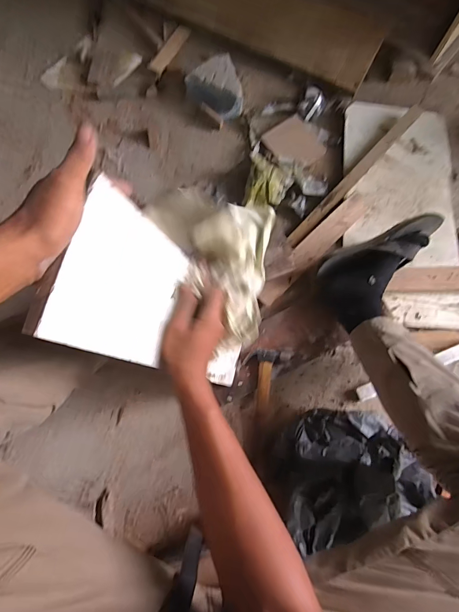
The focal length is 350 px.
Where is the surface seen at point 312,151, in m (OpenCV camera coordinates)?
(0.203, -0.380, 0.861)

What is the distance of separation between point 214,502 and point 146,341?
190 millimetres

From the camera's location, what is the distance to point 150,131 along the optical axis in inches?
34.81

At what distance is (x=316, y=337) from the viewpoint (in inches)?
28.82

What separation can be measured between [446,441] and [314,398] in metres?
0.284

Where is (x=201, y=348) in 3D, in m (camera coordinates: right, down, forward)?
(-0.035, 0.052, 0.437)

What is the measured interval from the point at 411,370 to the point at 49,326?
1.699ft

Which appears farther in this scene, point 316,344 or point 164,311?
point 316,344

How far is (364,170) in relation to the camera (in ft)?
2.732

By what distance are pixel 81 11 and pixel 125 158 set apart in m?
0.462

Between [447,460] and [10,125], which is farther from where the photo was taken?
[10,125]

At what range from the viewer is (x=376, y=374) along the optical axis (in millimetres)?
600

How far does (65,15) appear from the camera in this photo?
3.092ft

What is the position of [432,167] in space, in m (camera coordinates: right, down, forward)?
(0.493, -0.336, 0.851)

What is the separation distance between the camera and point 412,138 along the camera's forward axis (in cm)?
86.2

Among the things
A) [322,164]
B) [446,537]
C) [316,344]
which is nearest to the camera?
[446,537]

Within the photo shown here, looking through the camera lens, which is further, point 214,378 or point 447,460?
point 214,378

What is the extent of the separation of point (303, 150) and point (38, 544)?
2.899ft

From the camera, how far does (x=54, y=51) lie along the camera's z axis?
92.8cm

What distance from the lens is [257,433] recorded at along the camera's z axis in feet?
2.323

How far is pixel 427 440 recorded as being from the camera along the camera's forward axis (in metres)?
0.506

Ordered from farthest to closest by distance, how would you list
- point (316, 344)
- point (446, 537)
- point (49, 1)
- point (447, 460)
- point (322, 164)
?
point (49, 1) → point (322, 164) → point (316, 344) → point (447, 460) → point (446, 537)

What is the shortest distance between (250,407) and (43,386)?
43.3cm
